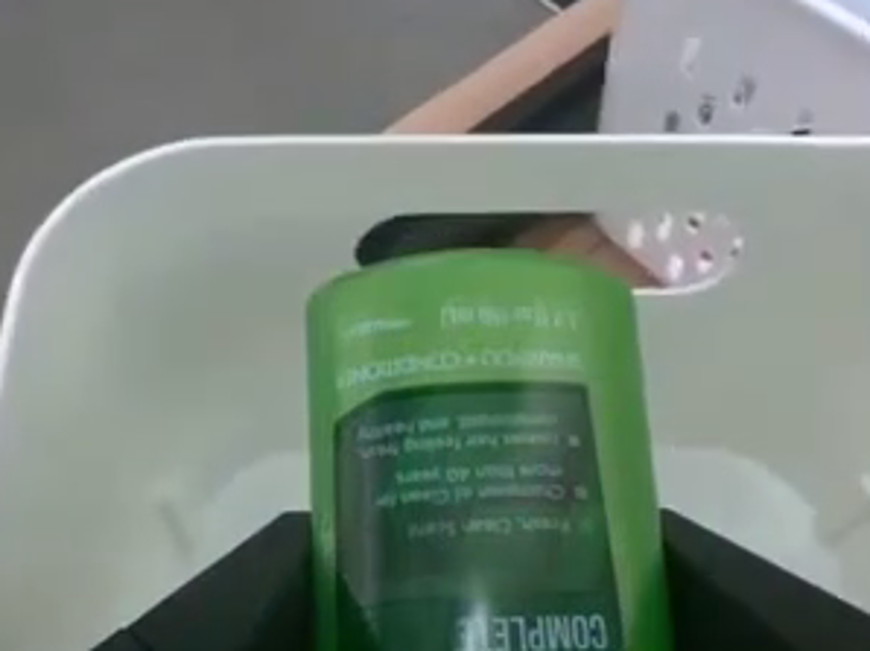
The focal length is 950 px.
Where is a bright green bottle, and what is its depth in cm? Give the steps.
Pixel: (480, 579)
Edges: (313, 576), (664, 576)
Span in the image = 664 - 313 = 351 px
Actual span ≈ 3.3 cm
Depth = focal length × actual span / span in the image = 950 × 3.3 / 351 = 8.9 cm
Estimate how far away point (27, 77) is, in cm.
133.2
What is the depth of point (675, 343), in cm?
15.9
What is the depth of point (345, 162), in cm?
12.3
